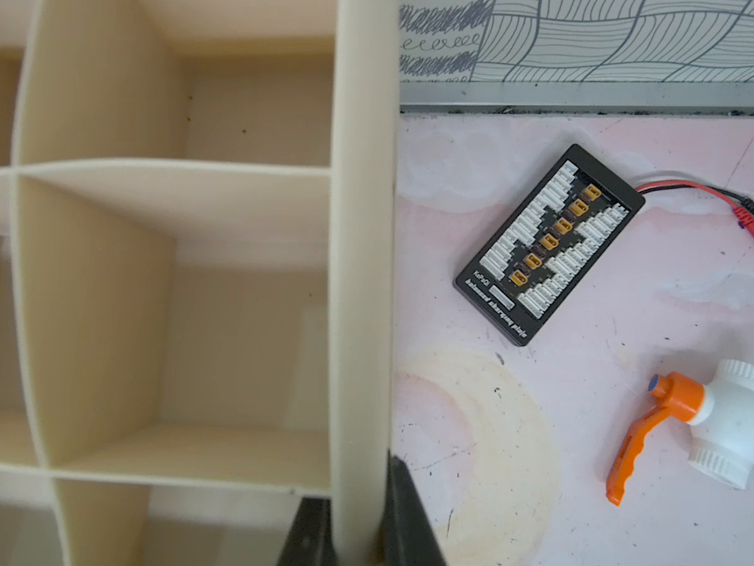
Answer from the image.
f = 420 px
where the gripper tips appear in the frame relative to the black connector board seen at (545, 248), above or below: below
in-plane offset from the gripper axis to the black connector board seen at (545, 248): right by 14.5 centimeters and down by 5.7 centimeters
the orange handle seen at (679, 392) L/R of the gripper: right
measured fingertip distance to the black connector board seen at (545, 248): 27.8 centimeters
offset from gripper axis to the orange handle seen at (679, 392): right by 22.2 centimeters and down by 12.3 centimeters
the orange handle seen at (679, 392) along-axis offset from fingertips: 15.7 centimeters
